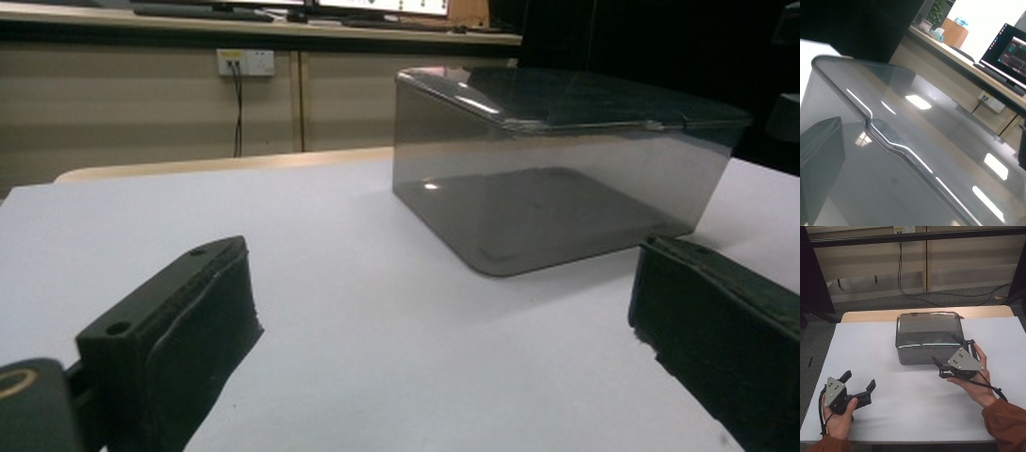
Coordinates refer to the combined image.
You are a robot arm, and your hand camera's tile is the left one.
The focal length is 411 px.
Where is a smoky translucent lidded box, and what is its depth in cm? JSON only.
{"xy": [555, 169], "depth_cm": 23.7}
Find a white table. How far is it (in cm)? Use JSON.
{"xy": [312, 234], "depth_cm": 29.8}
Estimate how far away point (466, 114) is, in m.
0.246
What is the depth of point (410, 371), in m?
0.194
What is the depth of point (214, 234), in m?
0.289
